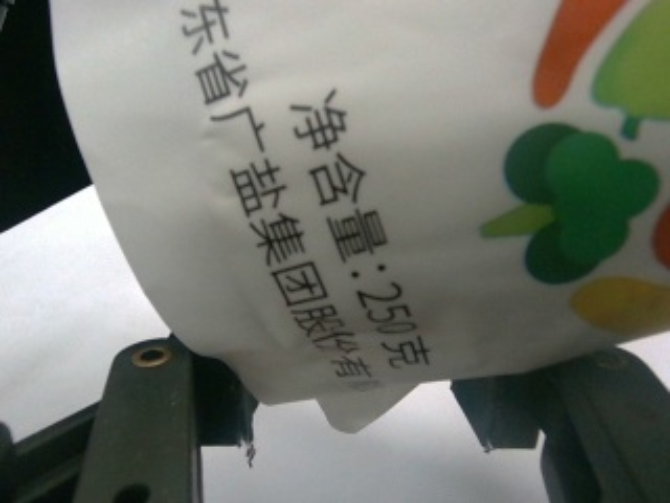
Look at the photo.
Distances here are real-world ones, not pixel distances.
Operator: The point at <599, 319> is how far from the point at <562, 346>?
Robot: 7mm
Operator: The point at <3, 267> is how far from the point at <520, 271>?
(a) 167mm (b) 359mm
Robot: (b) 359mm
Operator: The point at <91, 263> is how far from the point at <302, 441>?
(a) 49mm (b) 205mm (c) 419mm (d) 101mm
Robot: (b) 205mm
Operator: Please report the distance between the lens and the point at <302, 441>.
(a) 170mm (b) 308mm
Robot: (a) 170mm
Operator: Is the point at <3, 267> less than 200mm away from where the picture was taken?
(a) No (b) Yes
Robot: (a) No
